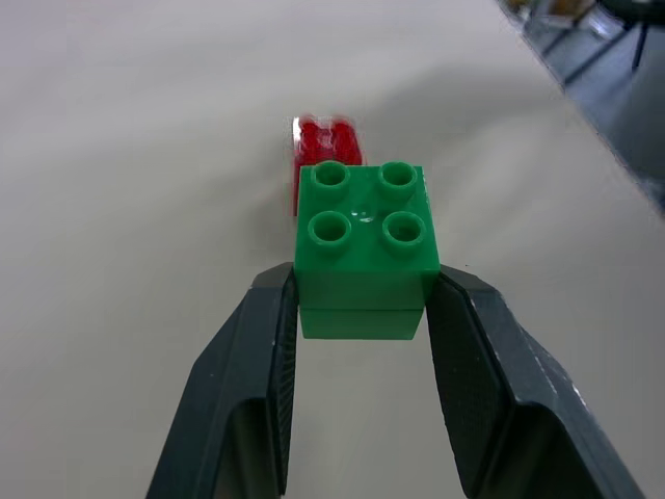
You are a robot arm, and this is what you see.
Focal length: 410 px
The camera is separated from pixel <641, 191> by 245 millimeters.
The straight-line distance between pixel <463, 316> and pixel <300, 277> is 37 millimeters.
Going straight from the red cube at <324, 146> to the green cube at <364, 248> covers 129 millimeters.
